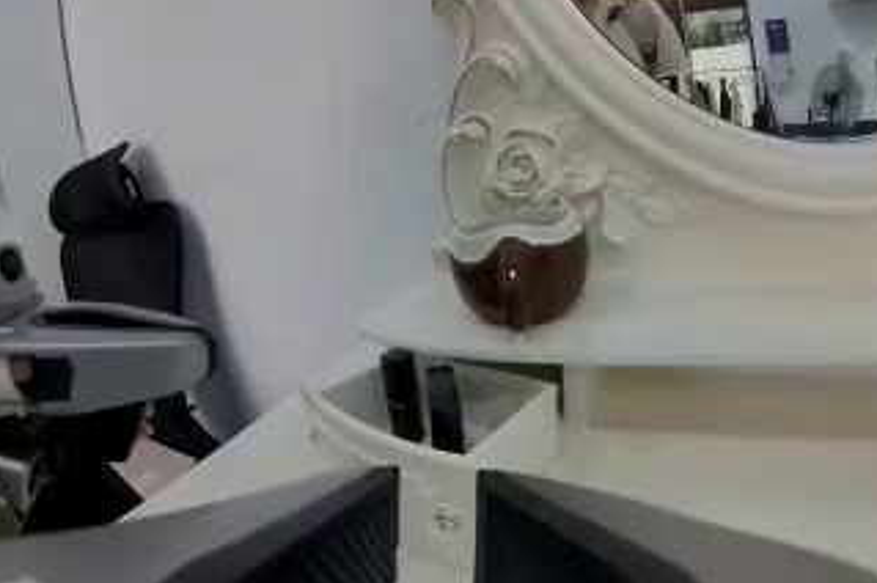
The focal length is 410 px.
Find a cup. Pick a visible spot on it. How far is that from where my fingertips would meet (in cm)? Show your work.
Where the fingertips would meet: at (413, 465), depth ≈ 10.7 cm
Cup: at (520, 268), depth ≈ 22.6 cm
Forward = object depth - fingertip depth = 22.6 - 10.7 = 11.9 cm
Right of the fingertips ≈ 5.2 cm
Down from the fingertips ≈ -5.4 cm
Straight-line distance = √(forward² + right² + down²) = √(11.9² + 5.2² + (-5.4)²) = 14.1 cm
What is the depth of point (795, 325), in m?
0.210
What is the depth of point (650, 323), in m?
0.257
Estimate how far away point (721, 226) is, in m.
0.284
